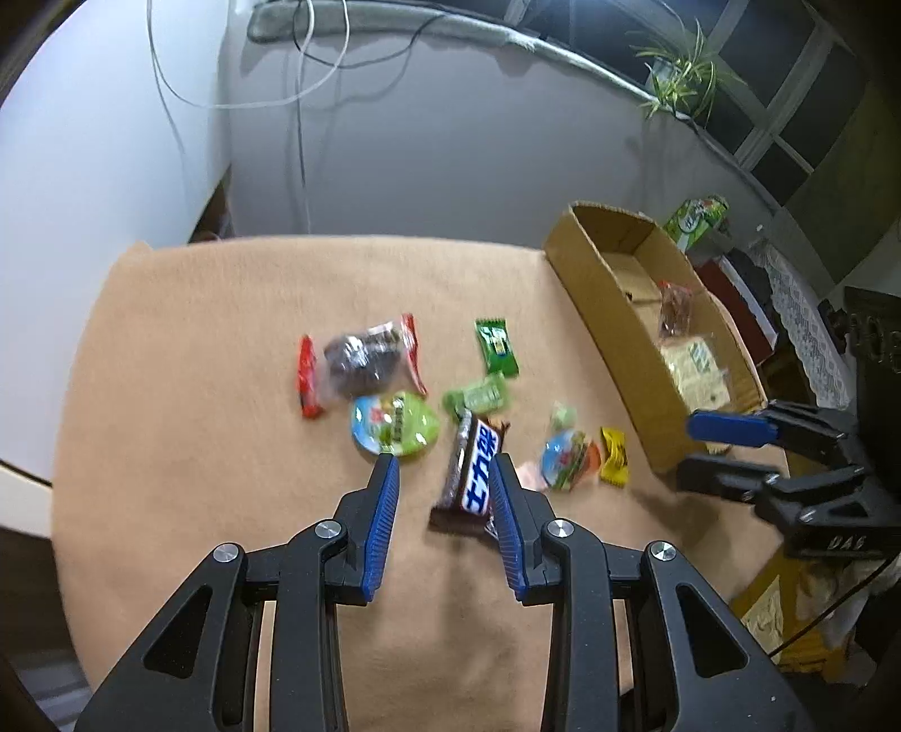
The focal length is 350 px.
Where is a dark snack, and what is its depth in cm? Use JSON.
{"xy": [461, 509], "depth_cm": 18.3}
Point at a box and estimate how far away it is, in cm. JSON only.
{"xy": [602, 288], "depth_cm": 26.3}
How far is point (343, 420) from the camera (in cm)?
20.6
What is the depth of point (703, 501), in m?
0.248
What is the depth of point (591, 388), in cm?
27.0
